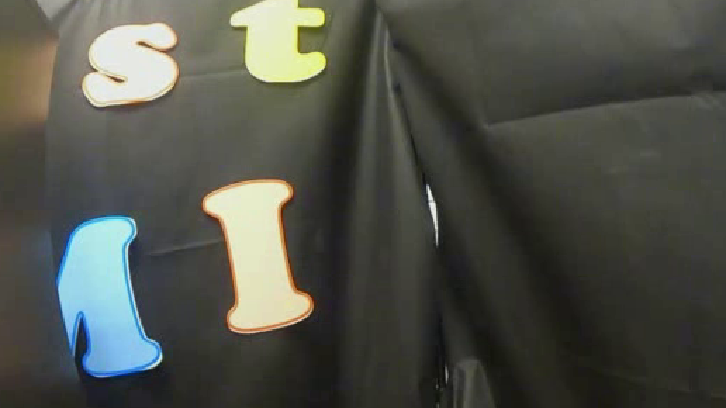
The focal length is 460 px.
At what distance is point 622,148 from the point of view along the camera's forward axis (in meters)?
0.492

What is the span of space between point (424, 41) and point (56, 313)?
804 mm

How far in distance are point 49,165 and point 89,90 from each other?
0.174 m

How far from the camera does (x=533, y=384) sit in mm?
591

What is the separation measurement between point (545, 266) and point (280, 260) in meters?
0.463

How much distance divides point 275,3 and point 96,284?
30.04 inches

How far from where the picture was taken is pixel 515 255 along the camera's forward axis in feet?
2.117

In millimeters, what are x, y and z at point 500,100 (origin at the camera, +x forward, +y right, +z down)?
(669, 207, -193)

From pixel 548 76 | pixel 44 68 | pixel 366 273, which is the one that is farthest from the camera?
pixel 366 273

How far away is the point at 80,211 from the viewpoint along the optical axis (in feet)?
2.219

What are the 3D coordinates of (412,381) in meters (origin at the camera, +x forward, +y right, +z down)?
(0.779, 0.095, 0.377)

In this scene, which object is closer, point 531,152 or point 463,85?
point 531,152

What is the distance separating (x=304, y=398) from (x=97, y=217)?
1.787 feet

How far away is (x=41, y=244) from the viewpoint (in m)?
0.440

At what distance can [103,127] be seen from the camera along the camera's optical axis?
72.2cm

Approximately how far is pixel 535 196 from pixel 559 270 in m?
0.124

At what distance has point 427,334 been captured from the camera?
2.630 feet

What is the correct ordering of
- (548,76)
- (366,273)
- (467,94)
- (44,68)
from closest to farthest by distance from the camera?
(44,68) → (548,76) → (467,94) → (366,273)

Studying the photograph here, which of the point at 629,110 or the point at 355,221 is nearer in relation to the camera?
the point at 629,110

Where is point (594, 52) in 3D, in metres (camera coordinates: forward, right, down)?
(0.528, 0.301, -0.257)

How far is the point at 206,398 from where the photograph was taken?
69.7cm

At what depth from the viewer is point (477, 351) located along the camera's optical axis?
0.735 metres

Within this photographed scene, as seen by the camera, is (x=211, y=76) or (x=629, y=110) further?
(x=211, y=76)
